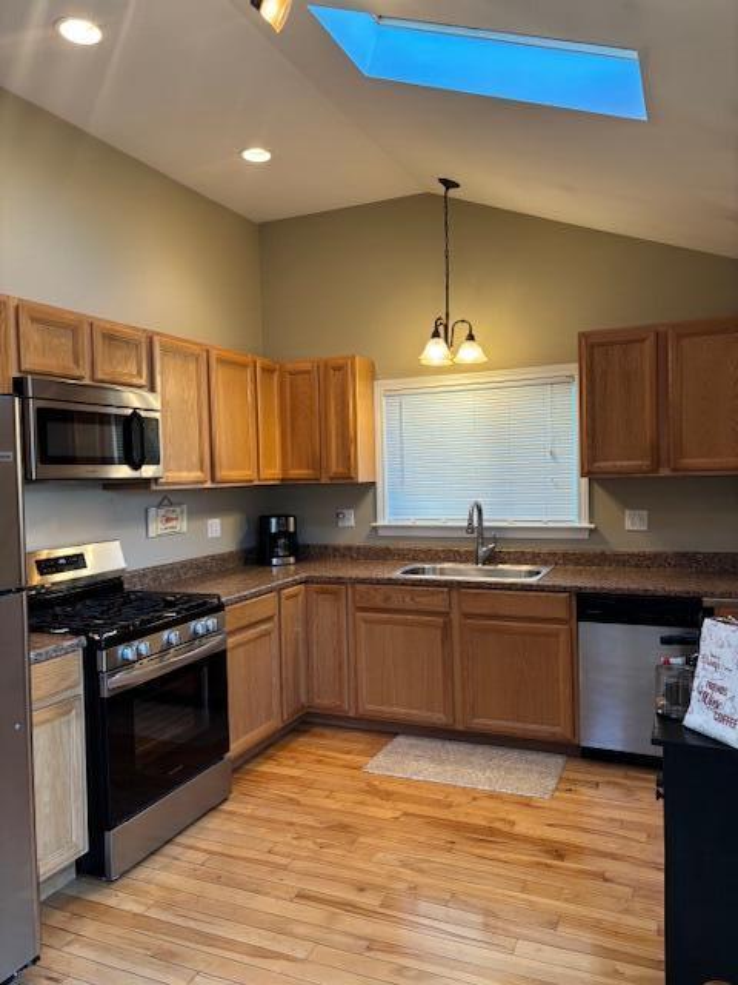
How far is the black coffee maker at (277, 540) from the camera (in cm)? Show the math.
Edge pixels: (278, 513), (278, 566)
Actual size ≈ 32.5 cm
Size in pixels = 566 − 513 = 53 px
Focal length ≈ 710 px
Depth = focal length × actual size ÷ size in pixels = 710 × 32.5 ÷ 53 = 435.4 cm
